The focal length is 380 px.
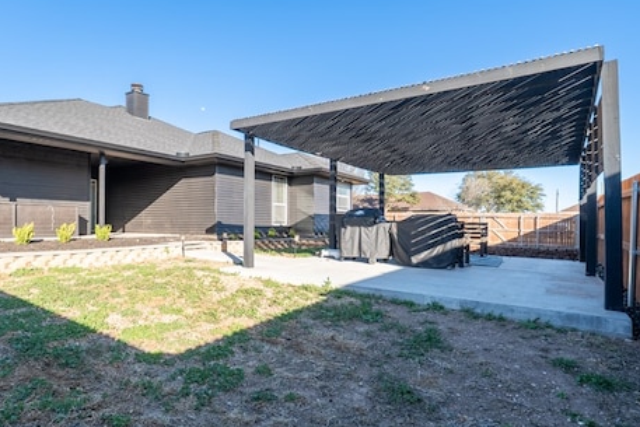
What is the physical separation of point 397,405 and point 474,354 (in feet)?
4.04

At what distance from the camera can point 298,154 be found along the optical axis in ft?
57.2

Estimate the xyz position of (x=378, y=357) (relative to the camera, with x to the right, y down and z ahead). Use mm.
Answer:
(478, 1206, 3225)

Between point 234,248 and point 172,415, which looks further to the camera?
point 234,248

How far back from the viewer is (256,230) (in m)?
13.4

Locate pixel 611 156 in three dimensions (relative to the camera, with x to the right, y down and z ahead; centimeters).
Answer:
(305, -60, 435)

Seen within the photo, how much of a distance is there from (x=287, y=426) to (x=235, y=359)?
1.05m

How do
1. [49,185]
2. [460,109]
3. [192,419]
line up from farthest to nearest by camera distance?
[49,185] > [460,109] > [192,419]

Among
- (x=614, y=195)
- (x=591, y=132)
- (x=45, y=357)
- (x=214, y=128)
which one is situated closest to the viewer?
(x=45, y=357)

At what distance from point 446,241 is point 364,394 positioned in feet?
17.5

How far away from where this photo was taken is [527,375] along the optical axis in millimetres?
2955

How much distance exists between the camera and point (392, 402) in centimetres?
246

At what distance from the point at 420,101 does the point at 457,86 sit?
2.18 ft

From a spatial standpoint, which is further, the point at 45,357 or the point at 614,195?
the point at 614,195

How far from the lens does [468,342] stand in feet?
12.1

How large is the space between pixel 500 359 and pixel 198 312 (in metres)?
3.10

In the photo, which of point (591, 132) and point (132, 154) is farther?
point (132, 154)

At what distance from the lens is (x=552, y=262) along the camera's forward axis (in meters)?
8.97

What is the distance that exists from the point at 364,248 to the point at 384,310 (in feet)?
11.7

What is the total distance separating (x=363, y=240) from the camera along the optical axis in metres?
8.28

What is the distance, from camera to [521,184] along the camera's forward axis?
30.9m

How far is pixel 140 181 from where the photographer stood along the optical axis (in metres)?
13.3

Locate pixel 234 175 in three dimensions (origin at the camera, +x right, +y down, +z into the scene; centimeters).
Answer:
(-292, -126, 1278)
